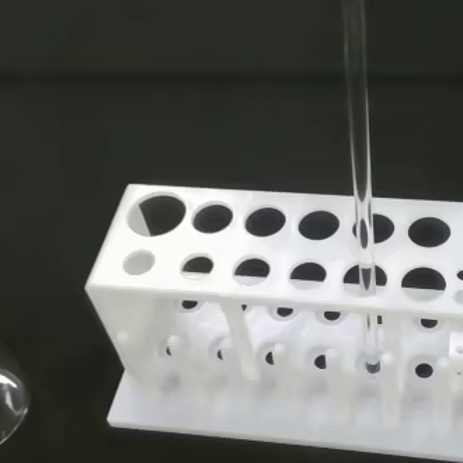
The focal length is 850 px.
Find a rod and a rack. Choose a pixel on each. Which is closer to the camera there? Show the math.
Rod: pixel (359, 145), depth ≈ 36.5 cm
Rack: pixel (331, 327), depth ≈ 49.8 cm
Compare the depths: 36.5 < 49.8
Answer: rod
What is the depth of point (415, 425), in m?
0.451
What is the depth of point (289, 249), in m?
0.431
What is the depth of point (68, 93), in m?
0.668
